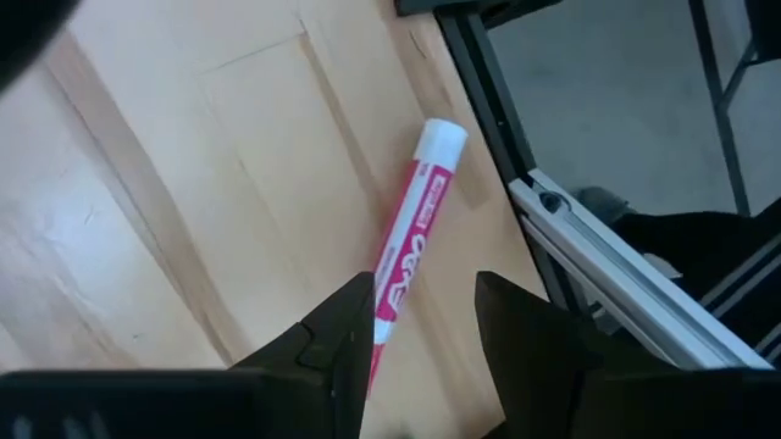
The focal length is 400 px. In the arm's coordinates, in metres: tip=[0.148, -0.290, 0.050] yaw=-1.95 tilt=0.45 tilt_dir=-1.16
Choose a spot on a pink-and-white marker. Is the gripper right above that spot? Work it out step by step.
Pink-and-white marker: at (411, 249)
Spot straight below the gripper: (381, 269)
Error right in the picture: about 0.012 m
Error up in the picture: about 0.007 m
Picture right, in the arm's axes = (cos(yaw), sin(yaw)) = (cos(-1.95), sin(-1.95)) = (-0.370, -0.929)
Picture up, in the arm's axes = (-sin(yaw), cos(yaw)) = (0.929, -0.370)
Move = error right * picture right + error up * picture up = 0.012 * (-0.370, -0.929) + 0.007 * (0.929, -0.370) = (0.002, -0.014) m
Goal = tip + move = (0.148, -0.290) + (0.002, -0.014) = (0.150, -0.304) m
Length of the move = sqrt(0.002^2 + (-0.014)^2) = 0.014 m
Lined up (within 0.02 m)? 0.014 < 0.02, so yes
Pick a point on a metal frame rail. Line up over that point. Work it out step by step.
Metal frame rail: at (610, 274)
Spot straight below the gripper: (381, 269)
Error right in the picture: about 0.090 m
Error up in the picture: about -0.004 m
Picture right, in the arm's axes = (cos(yaw), sin(yaw)) = (cos(-1.95), sin(-1.95)) = (-0.370, -0.929)
Picture up, in the arm's axes = (-sin(yaw), cos(yaw)) = (0.929, -0.370)
Move = error right * picture right + error up * picture up = 0.090 * (-0.370, -0.929) + (-0.004) * (0.929, -0.370) = (-0.037, -0.082) m
Goal = tip + move = (0.148, -0.290) + (-0.037, -0.082) = (0.111, -0.372) m
Length of the move = sqrt((-0.037)^2 + (-0.082)^2) = 0.090 m
Lined up to begin with (within 0.02 m)? 0.090 >= 0.02, so no
